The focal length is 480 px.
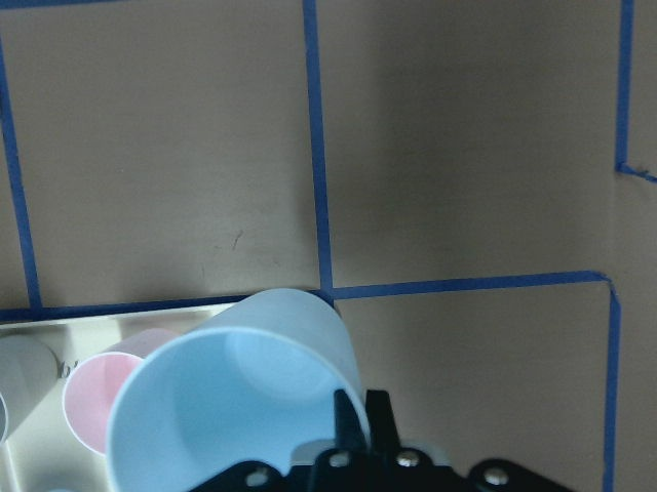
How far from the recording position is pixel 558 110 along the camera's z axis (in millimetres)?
372

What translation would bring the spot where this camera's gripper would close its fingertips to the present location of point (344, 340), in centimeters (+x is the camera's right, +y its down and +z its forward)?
(-0.7, -2.2, 2.0)

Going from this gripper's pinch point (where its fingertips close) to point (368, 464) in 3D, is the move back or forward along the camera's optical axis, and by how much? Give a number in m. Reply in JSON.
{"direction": "back", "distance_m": 0.048}

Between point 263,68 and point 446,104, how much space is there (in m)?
0.14

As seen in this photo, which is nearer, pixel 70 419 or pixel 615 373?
pixel 70 419

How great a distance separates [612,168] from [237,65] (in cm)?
30.6

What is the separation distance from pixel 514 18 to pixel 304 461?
36.2 centimetres

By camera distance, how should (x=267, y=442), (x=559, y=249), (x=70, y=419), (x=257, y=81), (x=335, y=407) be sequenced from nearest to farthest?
1. (x=335, y=407)
2. (x=267, y=442)
3. (x=70, y=419)
4. (x=257, y=81)
5. (x=559, y=249)

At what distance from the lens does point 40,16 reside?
357 mm

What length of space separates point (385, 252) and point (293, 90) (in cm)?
14.7

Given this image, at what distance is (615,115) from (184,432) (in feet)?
1.25

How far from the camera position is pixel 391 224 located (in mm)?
386

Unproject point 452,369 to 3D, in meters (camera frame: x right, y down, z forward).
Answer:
(0.103, 0.104, 0.406)

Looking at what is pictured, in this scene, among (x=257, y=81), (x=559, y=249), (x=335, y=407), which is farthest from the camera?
(x=559, y=249)

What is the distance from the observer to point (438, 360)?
40.5cm

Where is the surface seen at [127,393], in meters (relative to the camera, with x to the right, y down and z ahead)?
(-0.064, 0.046, 0.149)

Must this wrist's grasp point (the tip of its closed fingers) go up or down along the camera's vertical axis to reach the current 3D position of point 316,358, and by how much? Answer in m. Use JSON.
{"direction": "up", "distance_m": 0.025}

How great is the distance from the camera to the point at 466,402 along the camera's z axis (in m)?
0.41

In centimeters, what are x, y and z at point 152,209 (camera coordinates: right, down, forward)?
(-14.3, -3.1, 38.2)

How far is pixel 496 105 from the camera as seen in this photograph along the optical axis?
37.1 cm

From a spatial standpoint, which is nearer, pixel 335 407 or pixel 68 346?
pixel 335 407

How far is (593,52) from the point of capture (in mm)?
365

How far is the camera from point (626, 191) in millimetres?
383

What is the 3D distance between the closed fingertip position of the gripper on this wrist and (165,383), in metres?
0.07

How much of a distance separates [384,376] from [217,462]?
25.0 centimetres

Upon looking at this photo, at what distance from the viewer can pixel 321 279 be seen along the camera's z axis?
0.39m
